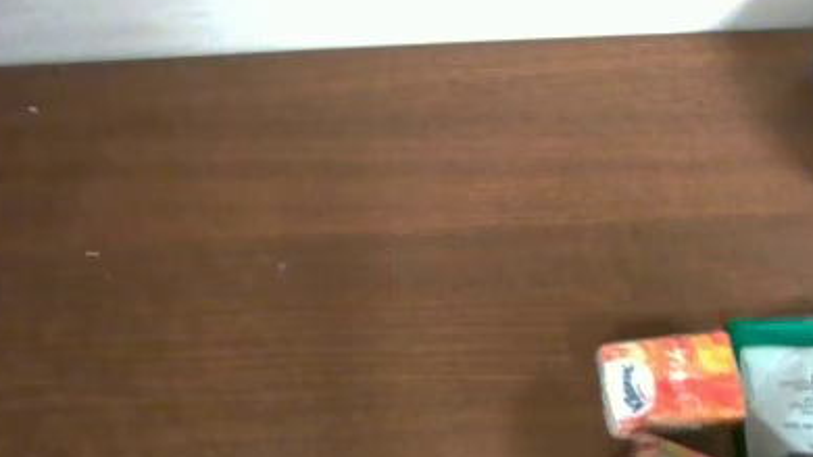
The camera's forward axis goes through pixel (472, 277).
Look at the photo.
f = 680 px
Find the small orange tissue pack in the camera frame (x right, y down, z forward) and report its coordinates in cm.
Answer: [10.3, 5.4, 35.0]
